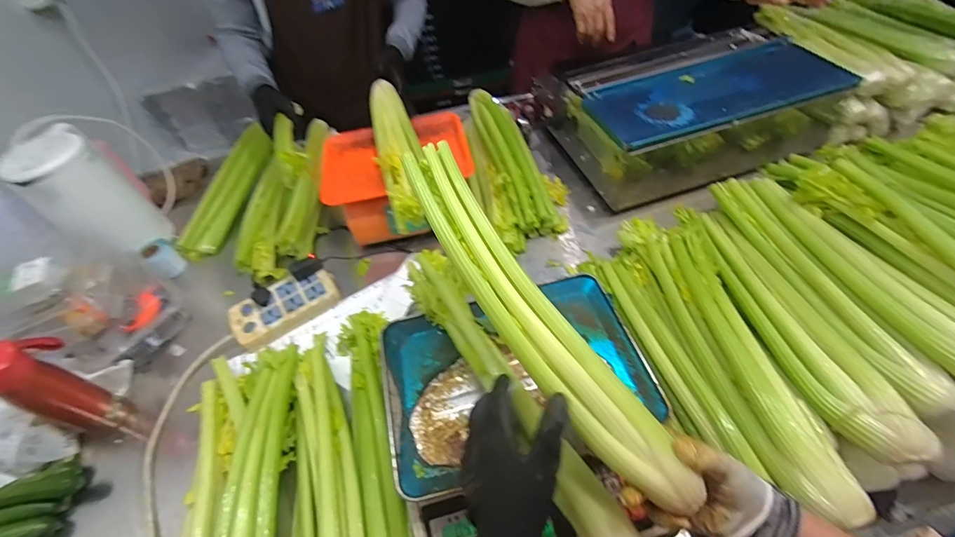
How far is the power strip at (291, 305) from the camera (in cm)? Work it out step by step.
Edges: (232, 334), (333, 278)
Physical size ≈ 21.2 cm
Size in pixels = √((333 − 232)² + (334 − 278)²) = 115 px
Focal length ≈ 400 px
Depth = focal length × physical size ÷ size in pixels = 400 × 21.2 ÷ 115 = 73.7 cm
